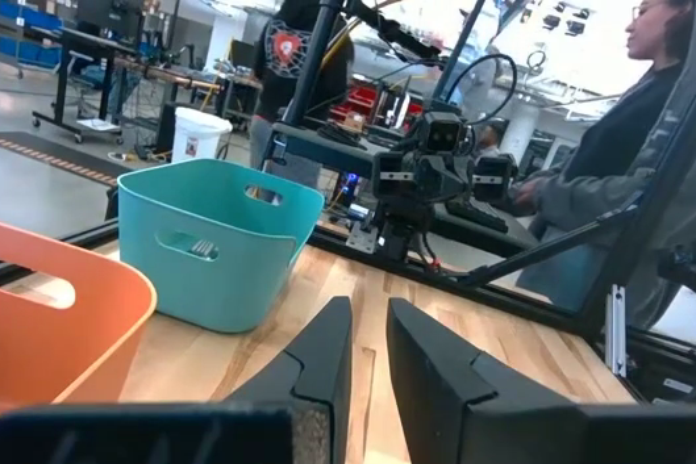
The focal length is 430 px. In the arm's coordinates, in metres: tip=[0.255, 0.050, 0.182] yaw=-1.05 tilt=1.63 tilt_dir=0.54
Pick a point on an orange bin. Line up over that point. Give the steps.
Orange bin: pixel (7, 352)
Spot straight below the gripper: below the picture
Offset right in the picture: about -0.183 m
Offset up in the picture: about 0.139 m
Picture right, in the arm's axes = (cos(yaw), sin(yaw)) = (cos(-1.05), sin(-1.05)) = (0.498, -0.867)
Picture up, in the arm's axes = (-sin(yaw), cos(yaw)) = (0.867, 0.498)
Move = offset right * picture right + offset up * picture up = -0.183 * (0.498, -0.867) + 0.139 * (0.867, 0.498) = (0.029, 0.228) m
Target = tip + move = (0.255, 0.050) + (0.029, 0.228) = (0.284, 0.278) m
Length of the move = sqrt(0.029^2 + 0.228^2) = 0.230 m
Already lined up (within 0.02 m)? 0.230 >= 0.02, so no
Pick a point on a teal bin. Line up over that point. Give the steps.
Teal bin: pixel (212, 241)
Spot straight below the gripper: below the picture
Offset right in the picture: about -0.094 m
Offset up in the picture: about 0.262 m
Picture right, in the arm's axes = (cos(yaw), sin(yaw)) = (cos(-1.05), sin(-1.05)) = (0.498, -0.867)
Picture up, in the arm's axes = (-sin(yaw), cos(yaw)) = (0.867, 0.498)
Move = offset right * picture right + offset up * picture up = -0.094 * (0.498, -0.867) + 0.262 * (0.867, 0.498) = (0.180, 0.212) m
Target = tip + move = (0.255, 0.050) + (0.180, 0.212) = (0.435, 0.262) m
Length of the move = sqrt(0.180^2 + 0.212^2) = 0.278 m
Already lined up (within 0.02 m)? 0.278 >= 0.02, so no
